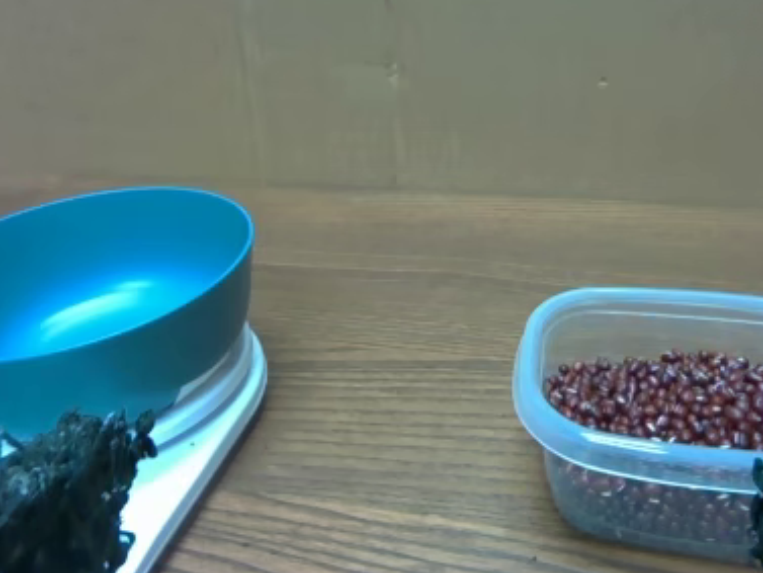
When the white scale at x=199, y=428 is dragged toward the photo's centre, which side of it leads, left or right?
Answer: Right.
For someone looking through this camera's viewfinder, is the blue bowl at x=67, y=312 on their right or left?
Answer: Left.
